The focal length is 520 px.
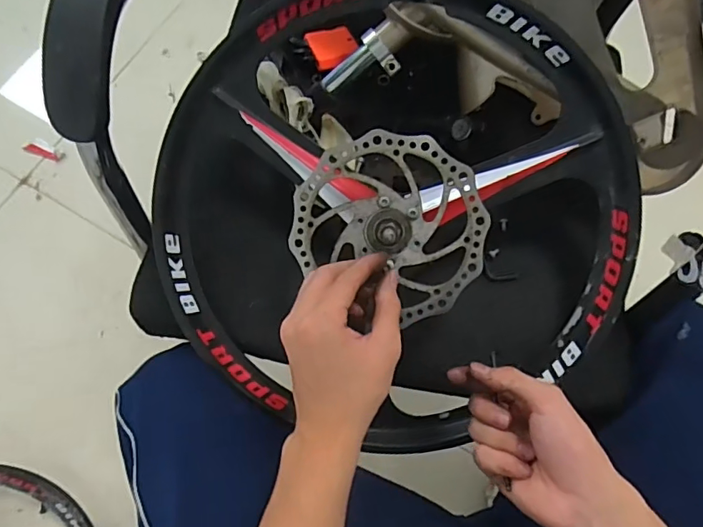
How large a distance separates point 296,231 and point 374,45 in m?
0.210

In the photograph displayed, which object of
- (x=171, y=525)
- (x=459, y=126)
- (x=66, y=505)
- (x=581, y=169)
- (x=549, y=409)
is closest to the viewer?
(x=549, y=409)

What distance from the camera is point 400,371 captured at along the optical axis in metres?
0.499

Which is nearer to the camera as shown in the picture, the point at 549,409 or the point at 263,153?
the point at 549,409

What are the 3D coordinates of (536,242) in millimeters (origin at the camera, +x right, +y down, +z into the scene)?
(186, -21, 525)

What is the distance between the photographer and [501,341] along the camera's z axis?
49.7 cm

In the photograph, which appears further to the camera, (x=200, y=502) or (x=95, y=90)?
(x=200, y=502)

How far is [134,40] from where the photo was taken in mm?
1092

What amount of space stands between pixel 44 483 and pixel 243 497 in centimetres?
58.3

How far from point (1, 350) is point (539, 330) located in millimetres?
938

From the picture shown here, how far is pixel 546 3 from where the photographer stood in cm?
43.3

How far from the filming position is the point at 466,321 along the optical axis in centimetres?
51.2

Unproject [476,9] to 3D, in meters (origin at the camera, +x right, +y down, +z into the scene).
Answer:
(0.103, -0.209, 0.432)

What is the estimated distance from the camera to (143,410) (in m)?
0.465

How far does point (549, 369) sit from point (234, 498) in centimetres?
29.4

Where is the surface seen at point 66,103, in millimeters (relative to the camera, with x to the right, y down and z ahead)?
(-206, -116, 379)

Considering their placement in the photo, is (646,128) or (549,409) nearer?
(549,409)

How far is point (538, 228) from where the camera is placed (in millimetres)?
528

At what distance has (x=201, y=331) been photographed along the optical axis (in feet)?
1.584

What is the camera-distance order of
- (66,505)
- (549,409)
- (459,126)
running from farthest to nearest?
(66,505) → (459,126) → (549,409)

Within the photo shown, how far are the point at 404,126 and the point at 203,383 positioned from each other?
0.329 meters

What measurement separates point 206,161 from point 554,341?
355 mm

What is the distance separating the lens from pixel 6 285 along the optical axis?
0.970 metres
